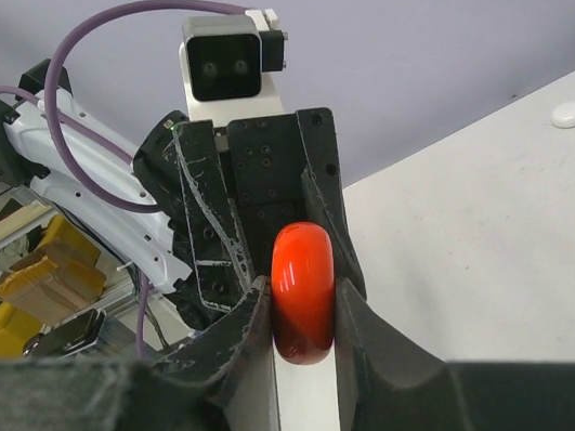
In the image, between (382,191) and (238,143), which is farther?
(382,191)

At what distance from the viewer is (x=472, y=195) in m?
0.585

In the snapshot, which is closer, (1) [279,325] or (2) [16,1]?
(1) [279,325]

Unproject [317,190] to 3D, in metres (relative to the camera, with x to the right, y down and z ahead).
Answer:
(0.016, -0.013, 0.214)

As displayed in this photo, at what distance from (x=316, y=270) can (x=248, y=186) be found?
117mm

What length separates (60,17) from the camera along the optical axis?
2.139 ft

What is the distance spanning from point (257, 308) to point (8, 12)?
73.7cm

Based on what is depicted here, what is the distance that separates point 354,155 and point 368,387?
78.6 cm

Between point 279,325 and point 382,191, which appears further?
point 382,191

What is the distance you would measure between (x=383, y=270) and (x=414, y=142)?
35.6 cm

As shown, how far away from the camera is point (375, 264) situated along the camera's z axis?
58.2 centimetres

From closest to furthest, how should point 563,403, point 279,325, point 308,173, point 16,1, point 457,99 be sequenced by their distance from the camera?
1. point 563,403
2. point 279,325
3. point 308,173
4. point 16,1
5. point 457,99

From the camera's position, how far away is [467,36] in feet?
2.350

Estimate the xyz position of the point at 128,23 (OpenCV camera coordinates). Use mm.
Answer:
(-240, -290, 660)

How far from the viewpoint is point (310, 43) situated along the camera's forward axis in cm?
70.5

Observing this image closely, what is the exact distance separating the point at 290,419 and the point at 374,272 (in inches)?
8.61

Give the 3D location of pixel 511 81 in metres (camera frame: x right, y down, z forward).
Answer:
(0.416, -0.248, 0.769)

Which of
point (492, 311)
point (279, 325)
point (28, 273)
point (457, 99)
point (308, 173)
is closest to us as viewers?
point (279, 325)

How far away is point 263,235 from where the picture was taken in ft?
0.783

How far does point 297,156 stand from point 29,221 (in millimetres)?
1974

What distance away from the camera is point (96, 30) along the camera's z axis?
0.663 m

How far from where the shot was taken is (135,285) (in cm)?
86.6

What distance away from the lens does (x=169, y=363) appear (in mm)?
75
